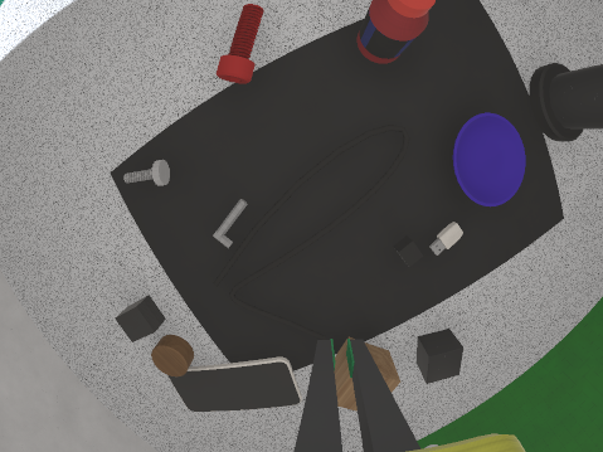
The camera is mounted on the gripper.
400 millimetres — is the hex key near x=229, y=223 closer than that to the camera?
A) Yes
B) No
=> A
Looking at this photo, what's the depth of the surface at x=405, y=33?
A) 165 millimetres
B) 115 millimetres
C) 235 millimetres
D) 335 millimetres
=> A
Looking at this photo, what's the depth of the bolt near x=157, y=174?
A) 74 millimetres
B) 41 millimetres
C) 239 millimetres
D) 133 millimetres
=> C
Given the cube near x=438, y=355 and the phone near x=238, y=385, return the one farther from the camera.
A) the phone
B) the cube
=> A
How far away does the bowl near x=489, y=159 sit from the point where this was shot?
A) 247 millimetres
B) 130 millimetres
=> A
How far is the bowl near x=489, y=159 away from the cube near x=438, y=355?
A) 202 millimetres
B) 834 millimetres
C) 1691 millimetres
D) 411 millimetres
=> A
